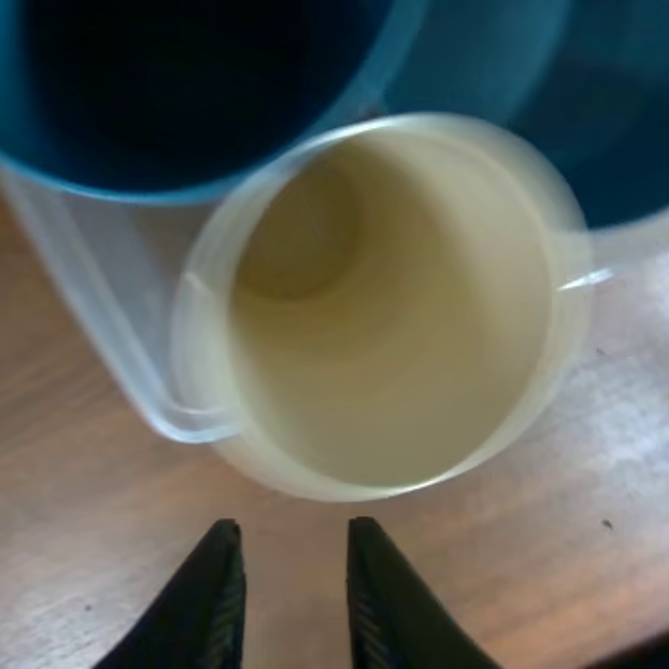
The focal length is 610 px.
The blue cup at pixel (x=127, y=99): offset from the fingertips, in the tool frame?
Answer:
Left by 75 mm, then up by 49 mm, then forward by 211 mm
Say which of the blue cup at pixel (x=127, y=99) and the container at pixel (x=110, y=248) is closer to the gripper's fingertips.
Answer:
The container
